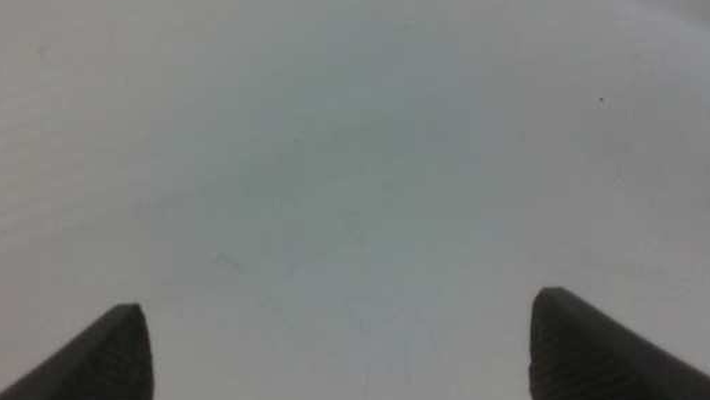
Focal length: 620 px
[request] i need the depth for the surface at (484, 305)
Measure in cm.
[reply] ~35 centimetres
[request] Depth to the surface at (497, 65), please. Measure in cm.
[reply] ~47 centimetres
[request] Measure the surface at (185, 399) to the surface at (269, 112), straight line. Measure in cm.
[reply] ~20 centimetres
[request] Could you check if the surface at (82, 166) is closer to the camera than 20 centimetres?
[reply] nope
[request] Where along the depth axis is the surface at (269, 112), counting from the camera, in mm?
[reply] ~436 millimetres
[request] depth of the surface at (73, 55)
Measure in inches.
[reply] ~18 inches
